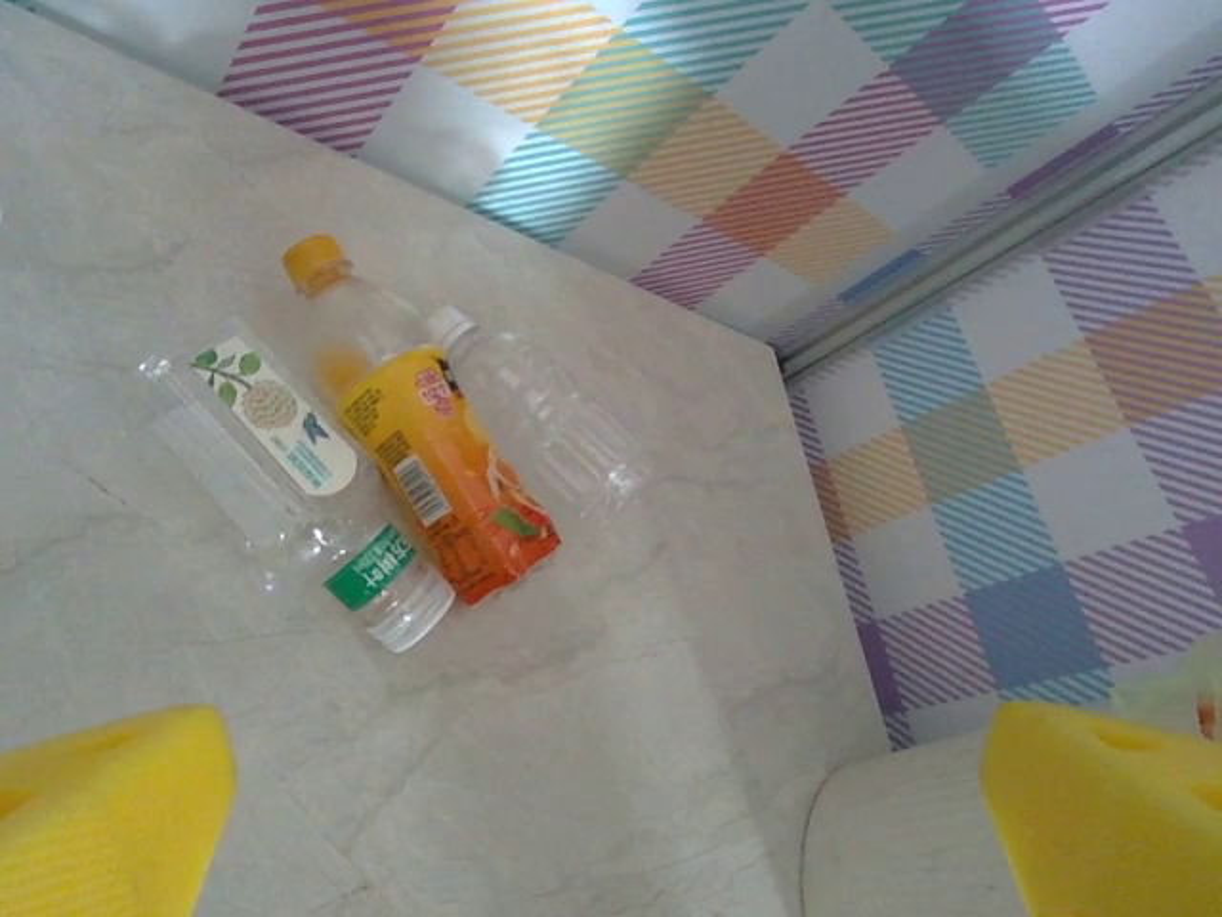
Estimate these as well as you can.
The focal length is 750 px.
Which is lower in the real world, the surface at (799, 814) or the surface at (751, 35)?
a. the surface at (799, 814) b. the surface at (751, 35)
a
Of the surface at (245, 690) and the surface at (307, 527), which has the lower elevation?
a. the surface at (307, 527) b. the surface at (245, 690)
b
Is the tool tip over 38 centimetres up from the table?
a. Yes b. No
b
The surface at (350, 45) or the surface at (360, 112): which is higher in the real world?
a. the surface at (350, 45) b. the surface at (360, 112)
a
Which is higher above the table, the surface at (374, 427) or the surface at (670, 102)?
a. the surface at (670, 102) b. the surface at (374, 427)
a
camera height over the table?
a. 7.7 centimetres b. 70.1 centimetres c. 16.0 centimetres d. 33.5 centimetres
d
